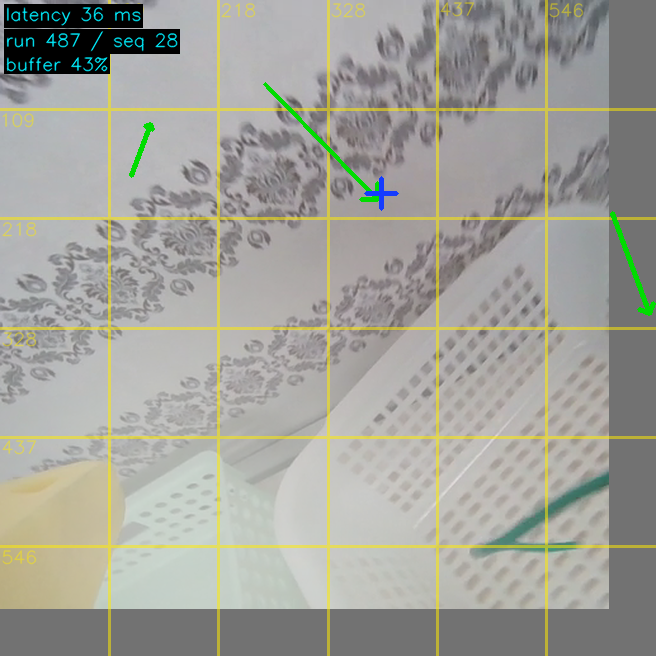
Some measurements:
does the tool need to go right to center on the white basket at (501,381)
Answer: yes
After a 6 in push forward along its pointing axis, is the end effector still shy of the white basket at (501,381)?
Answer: yes
